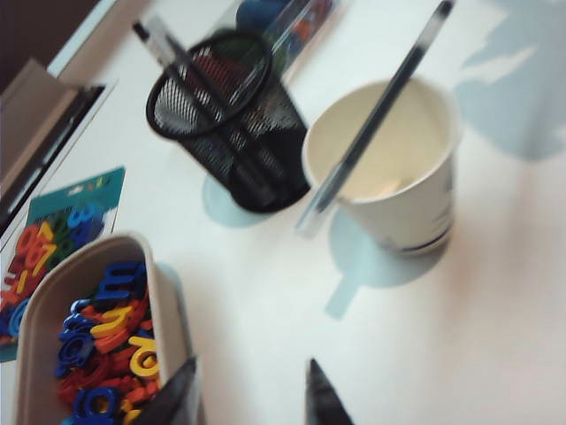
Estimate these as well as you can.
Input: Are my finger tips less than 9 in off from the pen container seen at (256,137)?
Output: Yes.
